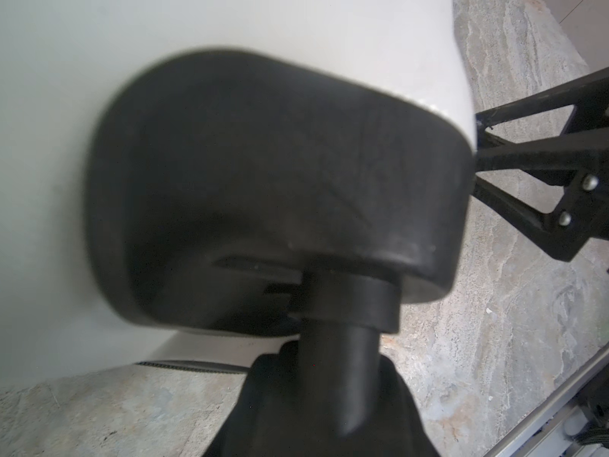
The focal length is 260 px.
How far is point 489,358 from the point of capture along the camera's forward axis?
26.3 centimetres

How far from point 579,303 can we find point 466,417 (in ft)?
0.69

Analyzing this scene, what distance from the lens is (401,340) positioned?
10.03 inches

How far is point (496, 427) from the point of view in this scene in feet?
0.80

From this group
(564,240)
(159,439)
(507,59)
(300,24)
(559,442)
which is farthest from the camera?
(507,59)

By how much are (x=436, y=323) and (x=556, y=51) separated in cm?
49.1

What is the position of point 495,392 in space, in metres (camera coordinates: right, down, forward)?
(0.205, 0.163, 0.254)

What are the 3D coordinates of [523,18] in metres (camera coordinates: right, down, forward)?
(0.371, -0.329, 0.431)

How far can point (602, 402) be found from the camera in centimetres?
25.2

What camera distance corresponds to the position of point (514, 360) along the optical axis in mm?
266

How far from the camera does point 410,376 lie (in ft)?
0.81

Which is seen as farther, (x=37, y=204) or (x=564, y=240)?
(x=564, y=240)

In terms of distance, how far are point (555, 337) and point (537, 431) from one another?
10.0cm

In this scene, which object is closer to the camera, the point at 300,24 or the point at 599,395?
the point at 300,24

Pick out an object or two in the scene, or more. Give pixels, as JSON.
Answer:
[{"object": "black caster housing", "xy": [271, 178]}]

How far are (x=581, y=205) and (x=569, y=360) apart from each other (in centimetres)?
26.6

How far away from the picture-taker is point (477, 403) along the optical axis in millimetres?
248

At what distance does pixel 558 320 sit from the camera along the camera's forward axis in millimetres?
288
